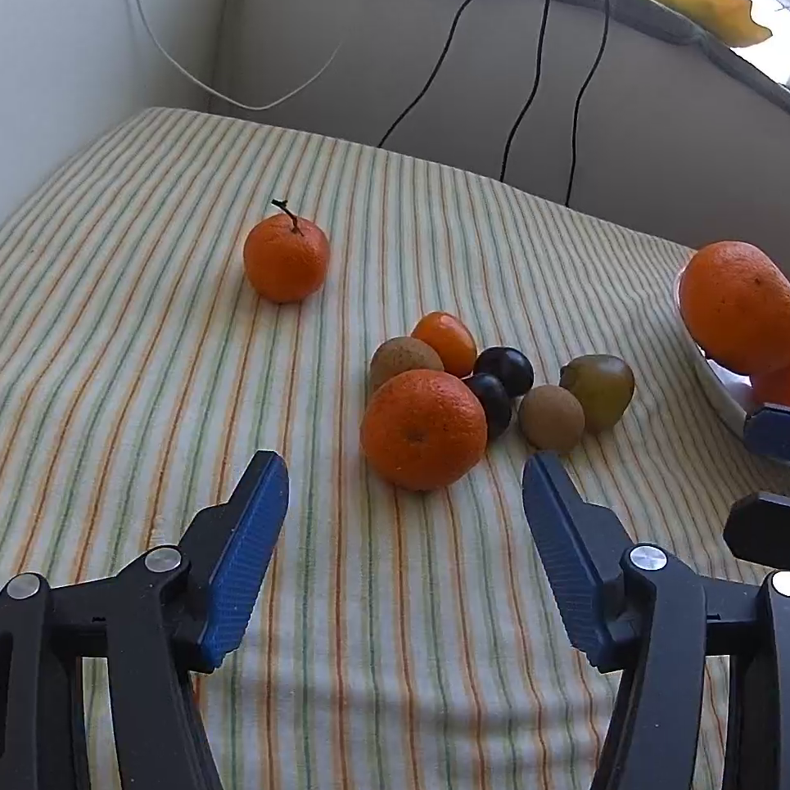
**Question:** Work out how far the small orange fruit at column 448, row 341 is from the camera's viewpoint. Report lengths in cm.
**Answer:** 19.9 centimeters

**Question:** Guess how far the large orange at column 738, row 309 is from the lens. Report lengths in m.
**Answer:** 0.194 meters

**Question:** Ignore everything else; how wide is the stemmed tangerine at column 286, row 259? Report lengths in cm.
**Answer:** 3.7 centimeters

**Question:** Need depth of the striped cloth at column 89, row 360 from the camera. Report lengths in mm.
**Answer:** 158 millimeters

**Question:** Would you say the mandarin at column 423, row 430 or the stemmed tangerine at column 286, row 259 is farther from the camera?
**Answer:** the stemmed tangerine

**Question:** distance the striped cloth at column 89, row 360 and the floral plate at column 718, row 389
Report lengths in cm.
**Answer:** 27.5 centimeters

